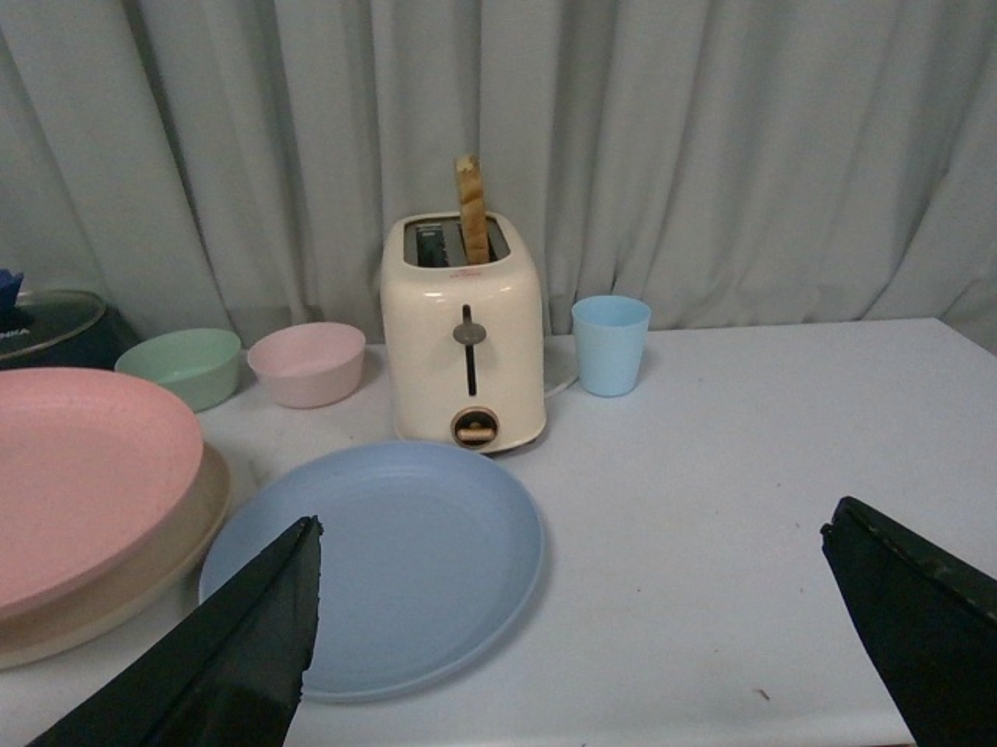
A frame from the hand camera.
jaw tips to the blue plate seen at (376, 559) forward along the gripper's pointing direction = 23.8 cm.
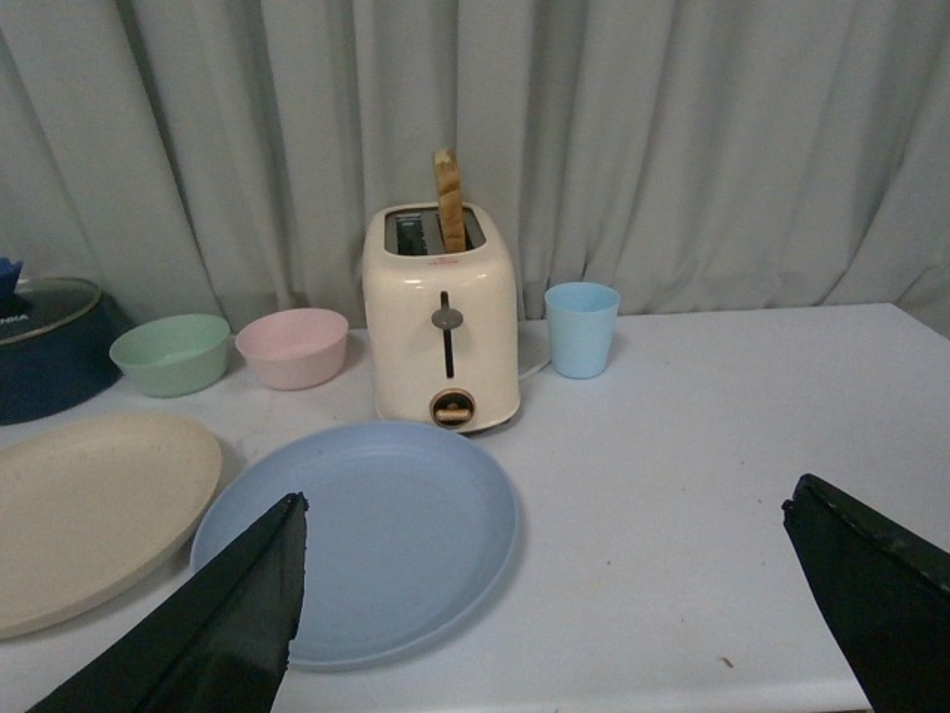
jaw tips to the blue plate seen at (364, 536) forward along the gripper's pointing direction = 23.5 cm.
